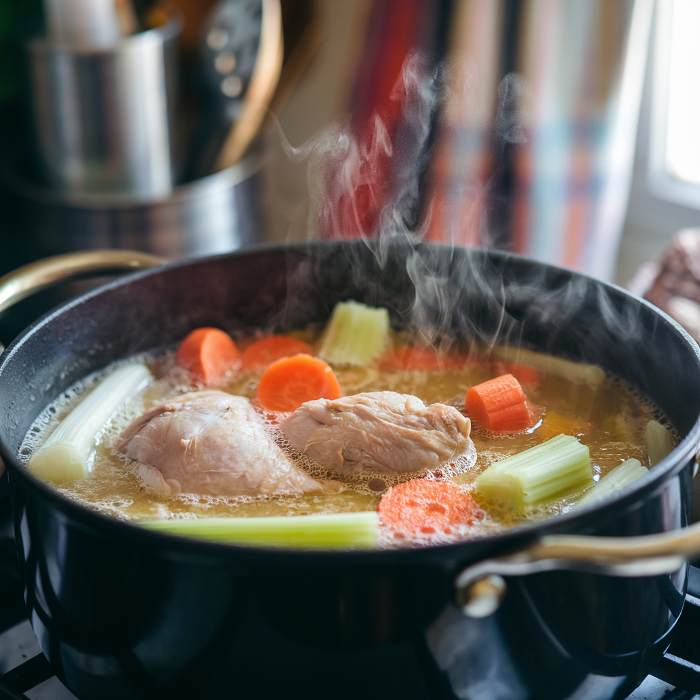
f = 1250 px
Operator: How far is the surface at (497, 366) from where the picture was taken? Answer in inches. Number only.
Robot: 23.2
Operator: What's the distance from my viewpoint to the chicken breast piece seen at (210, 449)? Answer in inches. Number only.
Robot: 19.4
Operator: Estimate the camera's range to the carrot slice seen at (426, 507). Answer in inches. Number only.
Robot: 18.7
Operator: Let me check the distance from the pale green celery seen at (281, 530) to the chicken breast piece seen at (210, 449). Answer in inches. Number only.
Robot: 2.7
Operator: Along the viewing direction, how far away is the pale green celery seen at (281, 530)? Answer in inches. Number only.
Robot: 17.2
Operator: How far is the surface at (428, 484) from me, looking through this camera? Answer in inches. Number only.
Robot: 19.2
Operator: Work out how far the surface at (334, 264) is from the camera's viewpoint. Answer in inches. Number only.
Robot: 24.3
